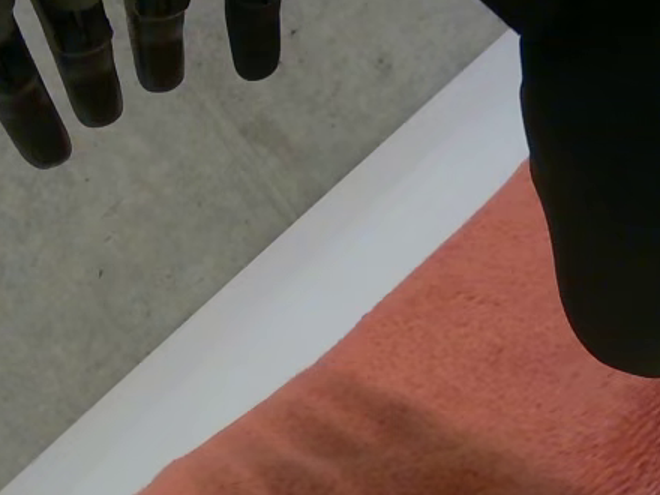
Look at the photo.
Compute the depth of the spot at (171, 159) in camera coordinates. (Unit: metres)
Approximately 0.634 m.
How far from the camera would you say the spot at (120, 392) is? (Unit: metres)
Its depth is about 0.569 m.
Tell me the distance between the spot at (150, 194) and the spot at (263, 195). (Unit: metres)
Close to 0.129 m.
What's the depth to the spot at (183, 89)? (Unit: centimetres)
63.9 cm.
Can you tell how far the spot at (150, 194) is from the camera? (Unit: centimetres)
It's roughly 62.3 cm from the lens.
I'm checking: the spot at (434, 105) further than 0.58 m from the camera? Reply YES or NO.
YES
